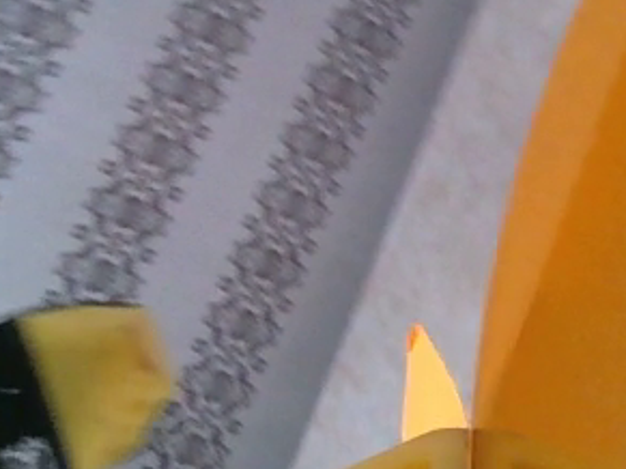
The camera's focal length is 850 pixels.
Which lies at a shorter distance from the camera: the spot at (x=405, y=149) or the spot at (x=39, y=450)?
The spot at (x=39, y=450)
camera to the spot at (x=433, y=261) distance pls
64.1 centimetres
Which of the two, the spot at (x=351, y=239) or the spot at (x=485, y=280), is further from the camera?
The spot at (x=351, y=239)
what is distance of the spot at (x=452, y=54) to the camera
80.9 centimetres
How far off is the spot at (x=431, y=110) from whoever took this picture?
79.0 centimetres
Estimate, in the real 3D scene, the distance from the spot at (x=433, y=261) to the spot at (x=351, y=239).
19.5 centimetres
